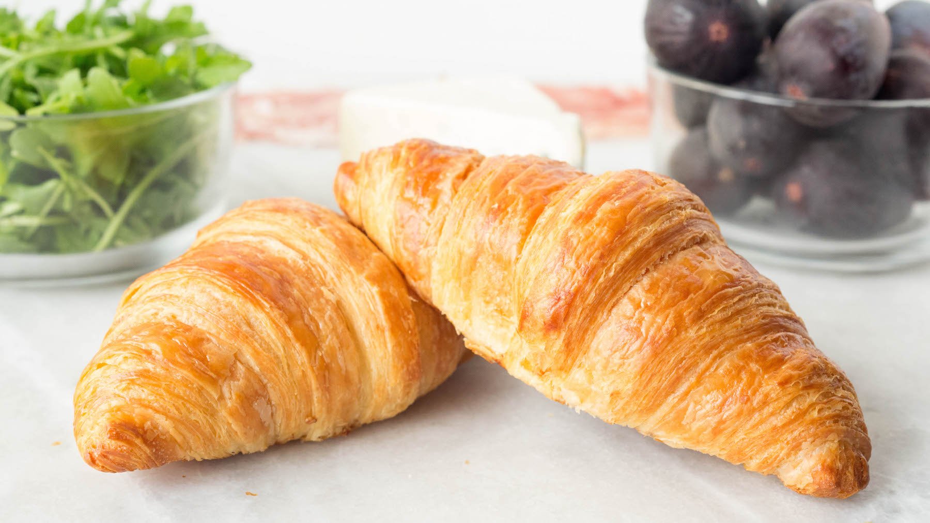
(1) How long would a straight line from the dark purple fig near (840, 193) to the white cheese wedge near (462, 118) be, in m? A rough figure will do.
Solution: 0.14 m
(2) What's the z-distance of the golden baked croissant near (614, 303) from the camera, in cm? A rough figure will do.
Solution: 37 cm
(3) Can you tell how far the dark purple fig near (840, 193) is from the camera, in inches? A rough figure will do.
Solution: 18 in
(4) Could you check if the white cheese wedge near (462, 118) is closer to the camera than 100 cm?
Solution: Yes
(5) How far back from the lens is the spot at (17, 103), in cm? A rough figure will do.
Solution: 47 cm
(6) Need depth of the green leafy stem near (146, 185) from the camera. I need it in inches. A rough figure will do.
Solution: 19 in
